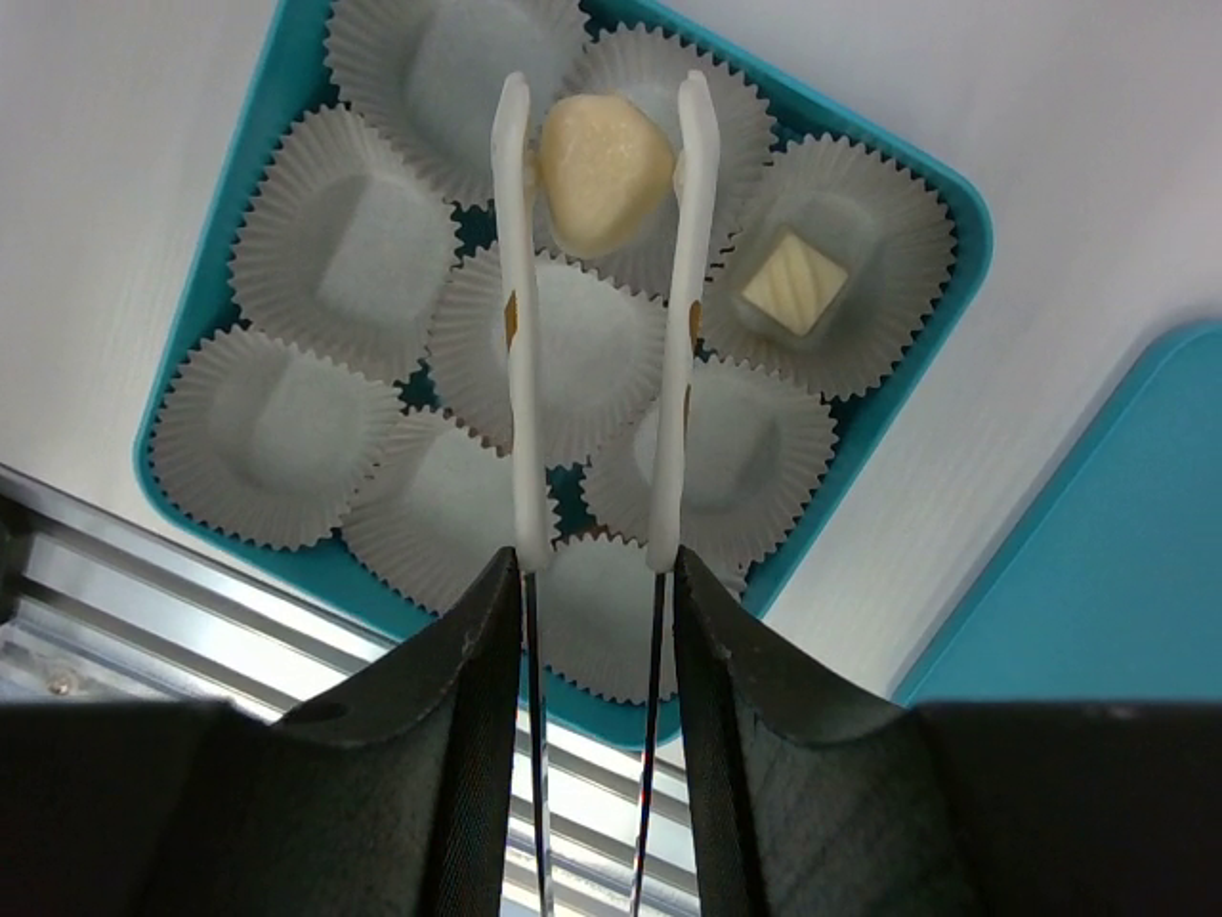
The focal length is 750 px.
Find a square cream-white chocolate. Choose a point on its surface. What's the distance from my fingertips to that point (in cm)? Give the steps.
Where the fingertips would meet: at (597, 565), depth ≈ 14.9 cm
Square cream-white chocolate: at (793, 281), depth ≈ 22.2 cm
Ahead = object depth − fingertip depth = 22.2 − 14.9 = 7.3 cm
Right of the fingertips ≈ 5.7 cm
Down from the fingertips ≈ -7.4 cm
Straight-line distance = √(ahead² + right² + down²) = √(7.3² + 5.7² + (-7.4)²) = 11.9 cm
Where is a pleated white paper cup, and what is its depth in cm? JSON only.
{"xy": [734, 127], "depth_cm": 20.1}
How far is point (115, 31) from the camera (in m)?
0.23
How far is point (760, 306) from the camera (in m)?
0.23
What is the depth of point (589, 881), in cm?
31.0
